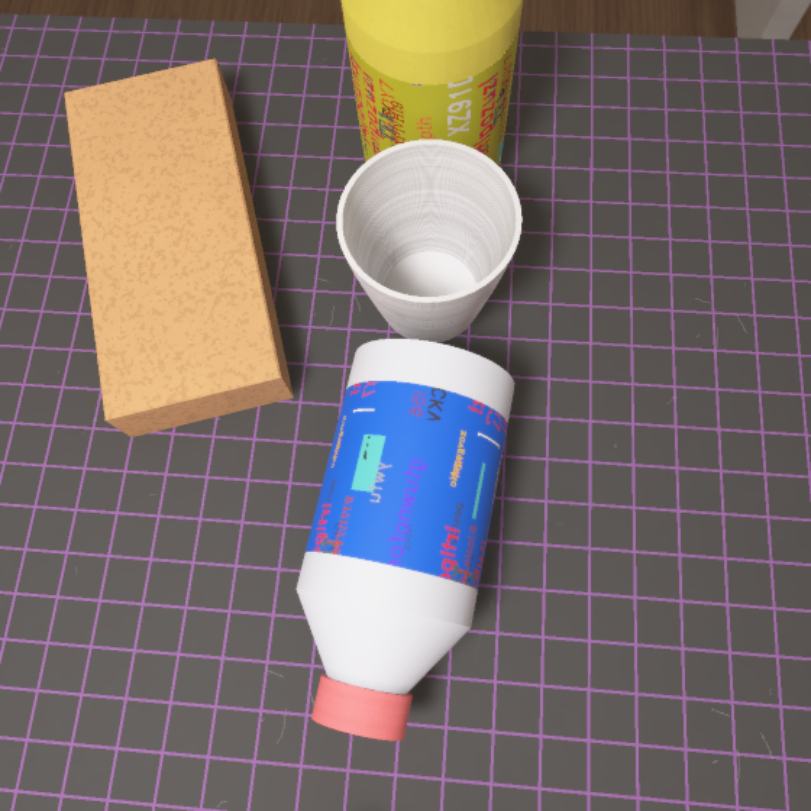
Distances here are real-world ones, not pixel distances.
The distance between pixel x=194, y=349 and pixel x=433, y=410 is 101 mm.
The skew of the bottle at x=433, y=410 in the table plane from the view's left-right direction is 78 degrees.
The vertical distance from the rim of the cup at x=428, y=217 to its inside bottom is 58 mm.
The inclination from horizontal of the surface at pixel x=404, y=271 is 0 degrees.
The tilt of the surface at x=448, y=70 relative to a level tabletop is 90 degrees.
